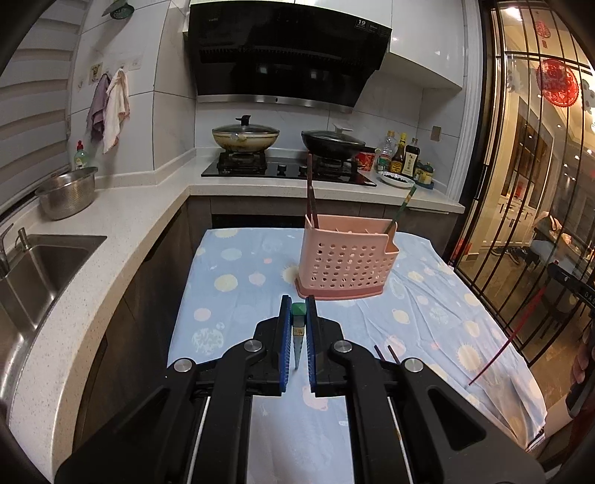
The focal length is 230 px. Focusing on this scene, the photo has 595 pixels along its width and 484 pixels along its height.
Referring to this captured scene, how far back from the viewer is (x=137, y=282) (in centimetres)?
40.4

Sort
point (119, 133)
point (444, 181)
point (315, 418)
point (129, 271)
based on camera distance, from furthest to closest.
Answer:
point (444, 181), point (119, 133), point (129, 271), point (315, 418)

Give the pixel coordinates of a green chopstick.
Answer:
[297, 335]

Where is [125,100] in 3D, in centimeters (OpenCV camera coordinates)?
(-61.0, -49.7, 51.5)

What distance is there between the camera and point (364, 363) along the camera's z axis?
6.5 cm

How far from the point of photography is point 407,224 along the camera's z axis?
0.996m

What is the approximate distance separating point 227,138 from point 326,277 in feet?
2.529

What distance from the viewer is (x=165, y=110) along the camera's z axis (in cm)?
68.1

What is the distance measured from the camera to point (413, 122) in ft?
4.229

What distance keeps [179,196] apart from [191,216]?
176mm

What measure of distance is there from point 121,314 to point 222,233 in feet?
1.086

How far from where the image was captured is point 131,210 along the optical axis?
526 mm

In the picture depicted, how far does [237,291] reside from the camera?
412 millimetres

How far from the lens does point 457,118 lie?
36.49 inches

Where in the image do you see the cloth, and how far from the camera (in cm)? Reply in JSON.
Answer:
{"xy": [238, 268], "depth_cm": 46.9}

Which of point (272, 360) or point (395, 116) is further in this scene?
point (395, 116)

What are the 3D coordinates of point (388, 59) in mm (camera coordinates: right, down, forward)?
(464, -929, 825)

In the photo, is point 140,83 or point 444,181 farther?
point 444,181

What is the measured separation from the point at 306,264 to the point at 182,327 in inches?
9.36
